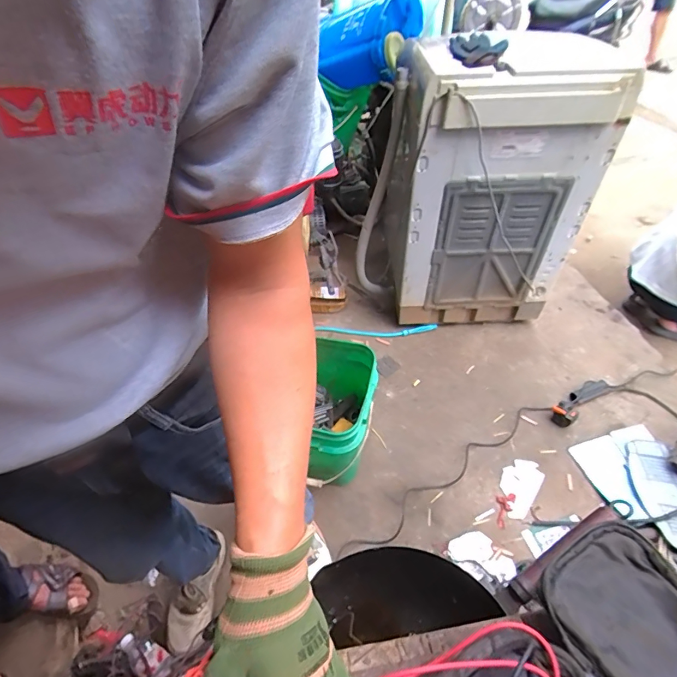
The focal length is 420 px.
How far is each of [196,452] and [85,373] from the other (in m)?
0.21

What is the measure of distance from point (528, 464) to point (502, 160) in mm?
895

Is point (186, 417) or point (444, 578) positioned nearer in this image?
point (186, 417)

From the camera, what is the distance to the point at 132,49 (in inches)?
7.36

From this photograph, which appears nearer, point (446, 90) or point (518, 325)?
point (446, 90)

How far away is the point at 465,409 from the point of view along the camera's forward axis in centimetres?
142.9

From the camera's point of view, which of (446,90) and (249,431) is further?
(446,90)

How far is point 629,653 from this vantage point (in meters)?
0.31

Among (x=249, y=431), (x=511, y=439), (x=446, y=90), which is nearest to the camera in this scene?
(x=249, y=431)

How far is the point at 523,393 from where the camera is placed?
4.878 ft

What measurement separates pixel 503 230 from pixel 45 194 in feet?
4.27

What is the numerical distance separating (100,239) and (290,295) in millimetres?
136

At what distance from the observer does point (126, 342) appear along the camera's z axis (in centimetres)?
36.2

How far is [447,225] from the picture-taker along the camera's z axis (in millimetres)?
1325

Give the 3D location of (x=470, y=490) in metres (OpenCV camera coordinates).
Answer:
(0.389, 0.447, 1.251)

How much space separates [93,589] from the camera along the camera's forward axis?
108.2 cm

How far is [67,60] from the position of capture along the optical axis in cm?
17.6

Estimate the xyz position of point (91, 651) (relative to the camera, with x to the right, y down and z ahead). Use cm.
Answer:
(-59.6, 75.6, 102.4)

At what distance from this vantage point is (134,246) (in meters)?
0.28

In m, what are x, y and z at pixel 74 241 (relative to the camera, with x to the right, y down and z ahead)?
(-0.155, -0.057, 0.249)

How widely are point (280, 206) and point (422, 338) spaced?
4.667 ft

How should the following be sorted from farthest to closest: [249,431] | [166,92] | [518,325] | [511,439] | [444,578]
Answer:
1. [518,325]
2. [511,439]
3. [444,578]
4. [249,431]
5. [166,92]

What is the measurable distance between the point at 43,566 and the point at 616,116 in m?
1.85
